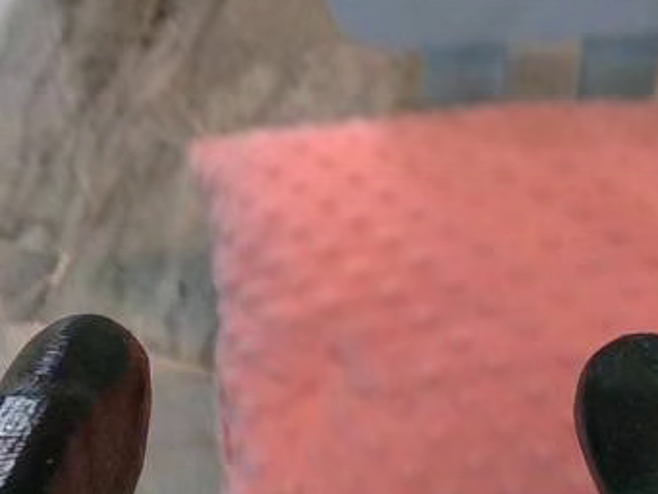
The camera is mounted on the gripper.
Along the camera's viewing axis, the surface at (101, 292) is 891 millimetres out.
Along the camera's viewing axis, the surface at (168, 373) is 828 millimetres out.
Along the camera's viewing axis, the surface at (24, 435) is 71 millimetres out.
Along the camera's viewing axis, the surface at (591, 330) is 318 millimetres out.
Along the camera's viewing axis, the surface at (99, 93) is 1068 millimetres out.
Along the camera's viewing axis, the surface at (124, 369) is 94 millimetres out.
